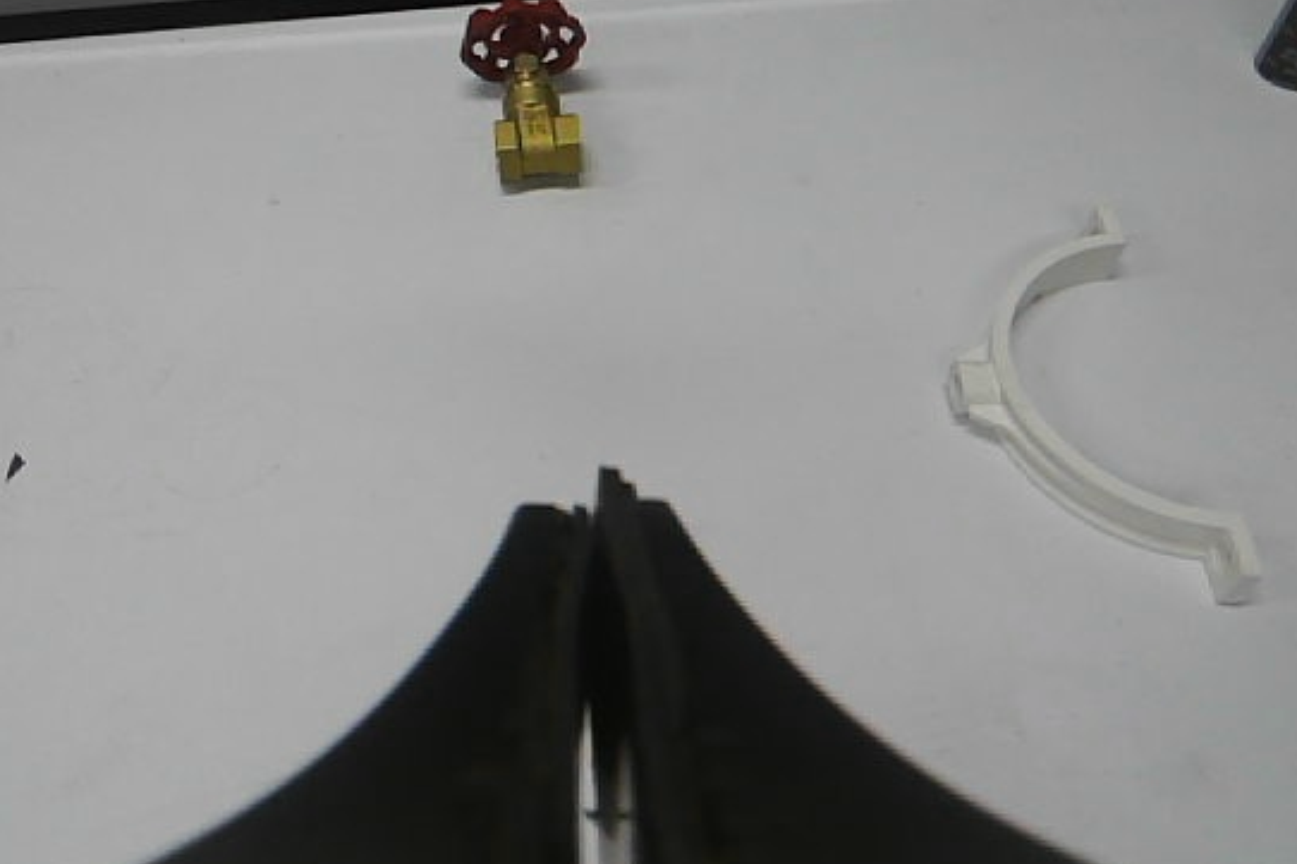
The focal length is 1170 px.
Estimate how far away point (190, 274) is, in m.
0.444
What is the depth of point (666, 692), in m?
0.082
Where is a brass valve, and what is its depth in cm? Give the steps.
Position in the image: (534, 137)
Endpoints: (531, 53), (542, 184)
Apparent size = √((542 − 531)² + (184 − 53)²) = 131 px
True size ≈ 5.4 cm
Distance from the camera = focal length × true size / apparent size = 1170 × 5.4 / 131 = 48.2 cm
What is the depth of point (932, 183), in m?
0.471
